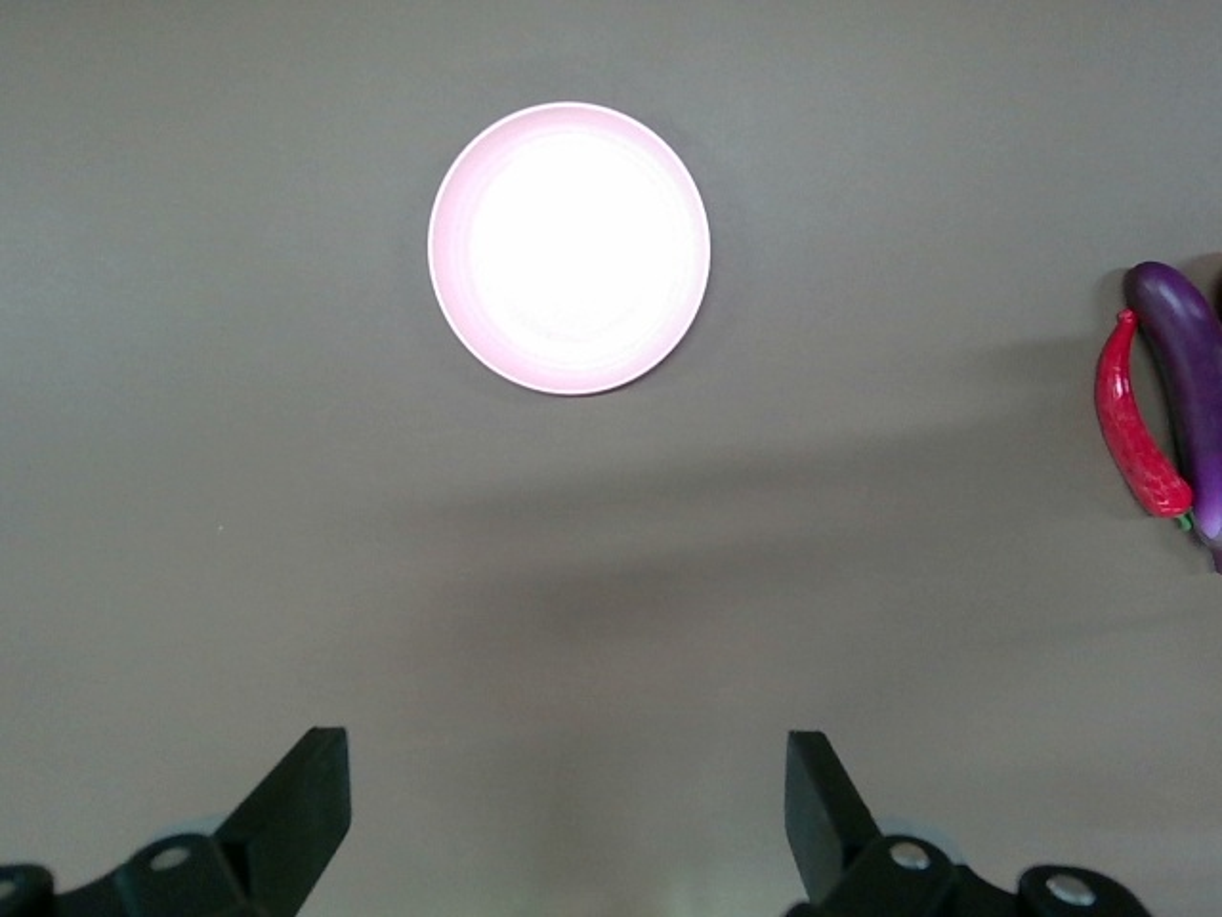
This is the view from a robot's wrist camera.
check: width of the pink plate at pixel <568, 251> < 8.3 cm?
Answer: no
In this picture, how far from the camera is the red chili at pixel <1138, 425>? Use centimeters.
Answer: about 53.3 cm
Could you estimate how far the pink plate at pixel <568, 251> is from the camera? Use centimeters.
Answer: about 53.2 cm
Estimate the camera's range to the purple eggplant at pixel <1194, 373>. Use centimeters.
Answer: about 52.2 cm
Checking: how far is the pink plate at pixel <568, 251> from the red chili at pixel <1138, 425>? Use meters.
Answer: about 0.433 m
